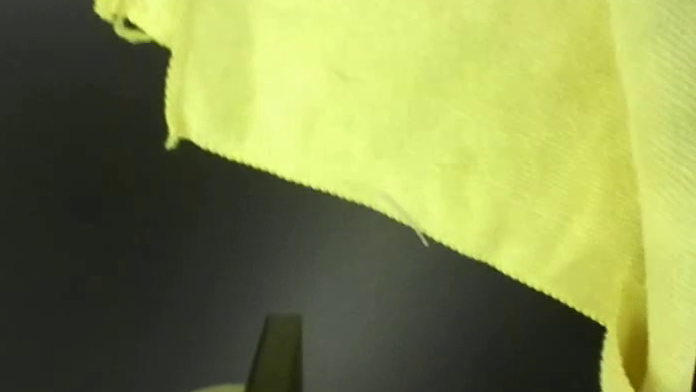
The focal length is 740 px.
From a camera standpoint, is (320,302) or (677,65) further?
(320,302)

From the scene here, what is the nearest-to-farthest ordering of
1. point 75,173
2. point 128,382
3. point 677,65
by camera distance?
point 677,65
point 75,173
point 128,382

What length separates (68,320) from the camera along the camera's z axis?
0.328 m

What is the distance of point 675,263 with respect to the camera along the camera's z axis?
20.3cm

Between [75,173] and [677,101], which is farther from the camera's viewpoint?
[75,173]

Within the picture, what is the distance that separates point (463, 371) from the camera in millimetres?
271

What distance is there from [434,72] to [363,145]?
35 mm

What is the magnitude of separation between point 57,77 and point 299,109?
0.095 metres

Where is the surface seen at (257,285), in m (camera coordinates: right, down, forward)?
(-0.035, 0.035, 0.285)

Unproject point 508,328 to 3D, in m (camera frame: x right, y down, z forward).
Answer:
(0.057, 0.047, 0.258)

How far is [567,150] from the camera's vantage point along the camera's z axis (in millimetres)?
224

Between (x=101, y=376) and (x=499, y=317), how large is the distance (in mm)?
188

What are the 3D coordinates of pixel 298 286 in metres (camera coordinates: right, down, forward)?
(-0.019, 0.035, 0.279)

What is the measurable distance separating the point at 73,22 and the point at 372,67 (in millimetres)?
109

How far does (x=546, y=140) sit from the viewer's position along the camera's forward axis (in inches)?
8.84

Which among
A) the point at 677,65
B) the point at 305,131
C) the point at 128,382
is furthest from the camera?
the point at 128,382

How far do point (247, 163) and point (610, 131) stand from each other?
0.122 m

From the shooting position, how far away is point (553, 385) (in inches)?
10.29

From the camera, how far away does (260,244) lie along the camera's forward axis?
0.906 ft

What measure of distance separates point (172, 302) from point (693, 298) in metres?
0.195

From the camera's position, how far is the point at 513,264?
0.248 m

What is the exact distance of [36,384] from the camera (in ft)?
1.156

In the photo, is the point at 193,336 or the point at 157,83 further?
the point at 193,336
